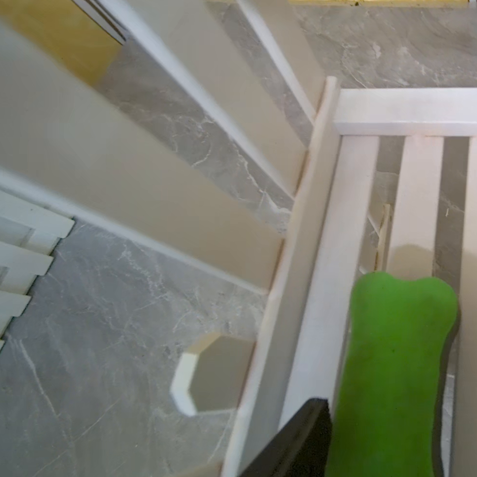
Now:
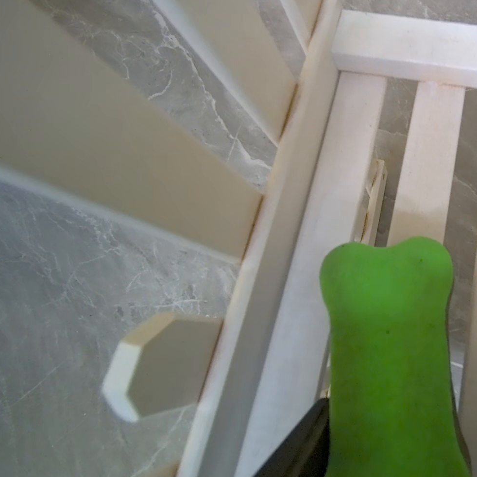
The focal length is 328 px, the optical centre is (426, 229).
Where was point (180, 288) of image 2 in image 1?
[218, 326]
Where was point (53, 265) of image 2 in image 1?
[113, 313]
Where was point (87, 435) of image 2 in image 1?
[138, 466]
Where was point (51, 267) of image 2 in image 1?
[111, 315]
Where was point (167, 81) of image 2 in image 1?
[208, 149]
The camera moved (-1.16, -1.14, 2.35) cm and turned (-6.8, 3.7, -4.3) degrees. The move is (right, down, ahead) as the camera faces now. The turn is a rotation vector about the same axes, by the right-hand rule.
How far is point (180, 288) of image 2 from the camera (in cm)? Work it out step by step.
Same point in image 1: (218, 326)
Lens distortion: small, but non-square pixels can throw off triangulation
Depth by eye ~ 23.8 cm
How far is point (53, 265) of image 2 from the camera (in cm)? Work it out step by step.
Same point in image 1: (113, 313)
Lens distortion: small, but non-square pixels can throw off triangulation
Depth by eye ~ 24.2 cm
